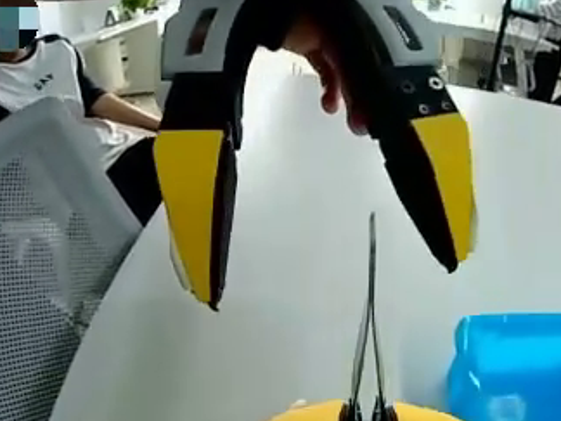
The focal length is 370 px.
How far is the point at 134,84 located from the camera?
3.226 m

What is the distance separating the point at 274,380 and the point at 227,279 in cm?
9.3

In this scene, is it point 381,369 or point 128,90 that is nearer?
point 381,369

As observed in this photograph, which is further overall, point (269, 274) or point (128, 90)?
point (128, 90)

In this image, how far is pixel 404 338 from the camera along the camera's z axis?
0.218 m

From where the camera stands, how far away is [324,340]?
22.5 cm

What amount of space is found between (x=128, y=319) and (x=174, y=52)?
8.10 inches

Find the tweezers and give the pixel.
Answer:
(369,310)

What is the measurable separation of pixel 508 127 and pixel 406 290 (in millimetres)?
401

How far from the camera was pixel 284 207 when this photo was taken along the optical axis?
34.7cm

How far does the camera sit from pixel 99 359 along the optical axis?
224mm

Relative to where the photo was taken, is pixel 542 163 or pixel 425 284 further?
pixel 542 163

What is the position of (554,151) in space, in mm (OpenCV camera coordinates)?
(392, -97, 421)

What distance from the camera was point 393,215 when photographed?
324mm

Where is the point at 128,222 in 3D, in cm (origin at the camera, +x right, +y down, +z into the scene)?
(-14.7, 0.9, 33.1)

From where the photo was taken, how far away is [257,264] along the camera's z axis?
28.8 cm

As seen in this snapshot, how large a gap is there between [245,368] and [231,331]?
0.099 feet

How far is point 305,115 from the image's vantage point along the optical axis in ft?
1.733
